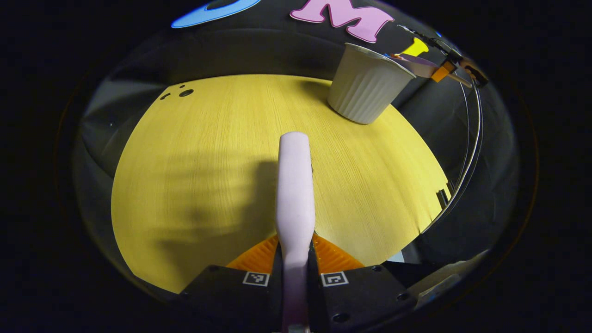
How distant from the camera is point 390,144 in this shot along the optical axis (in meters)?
0.373

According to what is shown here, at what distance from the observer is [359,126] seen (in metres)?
0.375

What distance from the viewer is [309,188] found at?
0.126 metres

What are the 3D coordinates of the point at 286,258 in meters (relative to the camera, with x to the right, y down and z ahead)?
(-0.006, 0.079, 0.097)

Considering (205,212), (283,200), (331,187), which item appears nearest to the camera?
(283,200)

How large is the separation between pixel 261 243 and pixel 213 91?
451mm

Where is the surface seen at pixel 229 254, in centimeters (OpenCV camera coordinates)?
(-9.3, 13.6, 16.2)

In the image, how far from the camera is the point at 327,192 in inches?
9.80

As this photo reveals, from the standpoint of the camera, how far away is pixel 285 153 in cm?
14.2

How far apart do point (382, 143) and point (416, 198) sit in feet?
0.667

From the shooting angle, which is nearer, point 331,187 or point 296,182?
point 296,182

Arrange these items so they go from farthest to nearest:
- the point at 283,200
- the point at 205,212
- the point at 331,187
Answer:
the point at 331,187
the point at 205,212
the point at 283,200

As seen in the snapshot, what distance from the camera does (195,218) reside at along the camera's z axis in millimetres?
175

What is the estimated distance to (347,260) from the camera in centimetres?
8.9

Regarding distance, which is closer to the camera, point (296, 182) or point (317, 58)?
point (296, 182)

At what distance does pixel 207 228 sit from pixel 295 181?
6.39 inches

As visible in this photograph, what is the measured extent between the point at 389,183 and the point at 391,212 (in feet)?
0.258

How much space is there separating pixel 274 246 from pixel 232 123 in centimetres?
27.6

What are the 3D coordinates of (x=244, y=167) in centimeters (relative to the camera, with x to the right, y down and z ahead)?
(-8.5, -0.4, 23.9)

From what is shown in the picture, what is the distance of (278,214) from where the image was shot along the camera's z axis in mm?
114

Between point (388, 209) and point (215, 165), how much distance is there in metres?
0.349

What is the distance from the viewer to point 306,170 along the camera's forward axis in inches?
5.25

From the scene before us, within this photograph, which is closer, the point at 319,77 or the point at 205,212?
the point at 205,212
